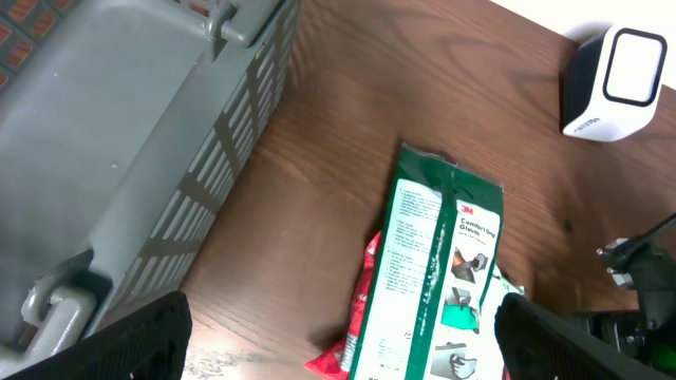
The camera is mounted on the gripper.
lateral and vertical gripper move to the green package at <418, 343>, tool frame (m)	right by 0.08 and down by 0.21
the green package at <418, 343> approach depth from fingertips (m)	0.16
